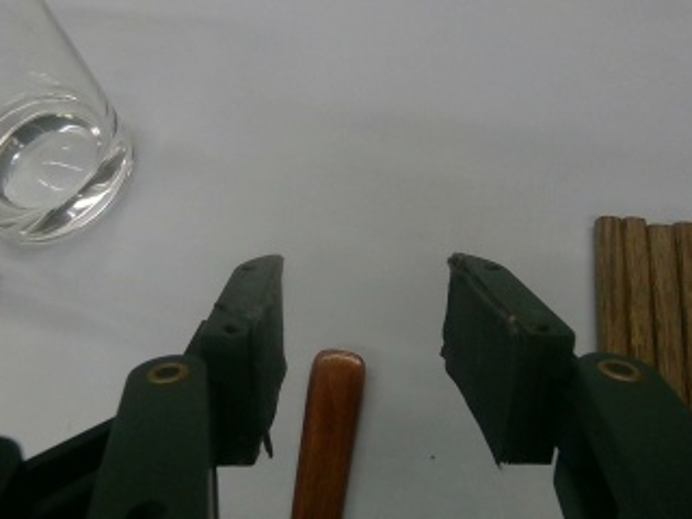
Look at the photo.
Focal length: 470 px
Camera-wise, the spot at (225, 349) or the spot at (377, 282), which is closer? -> spot at (225, 349)
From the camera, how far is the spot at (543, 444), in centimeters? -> 7.6
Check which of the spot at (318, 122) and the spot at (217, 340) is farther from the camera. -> spot at (318, 122)
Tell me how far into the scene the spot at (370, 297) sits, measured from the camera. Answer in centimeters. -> 15.2
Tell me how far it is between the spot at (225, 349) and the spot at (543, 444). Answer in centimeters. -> 5.2
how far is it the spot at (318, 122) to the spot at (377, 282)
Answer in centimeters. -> 7.0
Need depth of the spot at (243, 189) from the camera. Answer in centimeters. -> 17.2
